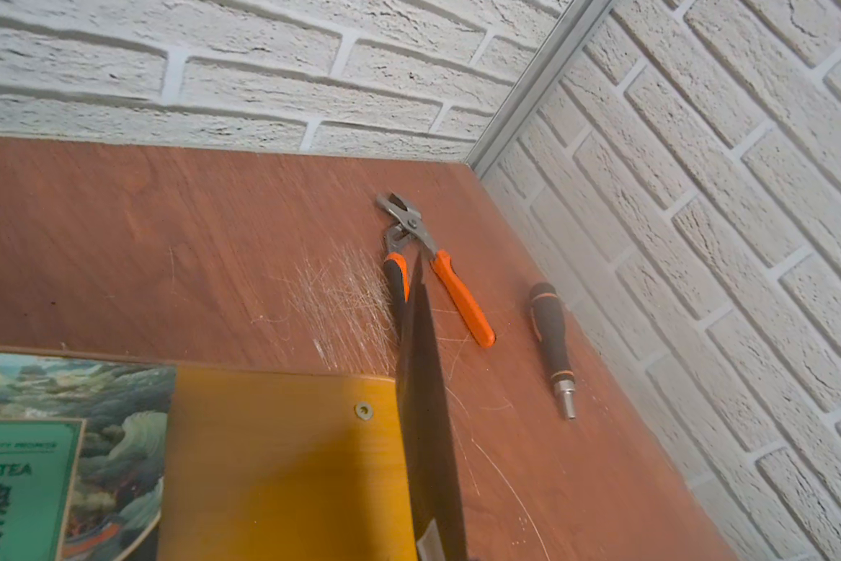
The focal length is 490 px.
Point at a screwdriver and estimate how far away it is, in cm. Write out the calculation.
Location: (545, 306)
Edges: (541, 282), (564, 415)
Apparent size = √((564 − 541)² + (415 − 282)²) = 135 px
Physical size ≈ 14.2 cm
Depth = focal length × physical size ÷ apparent size = 490 × 14.2 ÷ 135 = 51.5 cm
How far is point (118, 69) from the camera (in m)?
0.362
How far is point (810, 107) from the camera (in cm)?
47.7
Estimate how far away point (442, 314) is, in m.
0.481
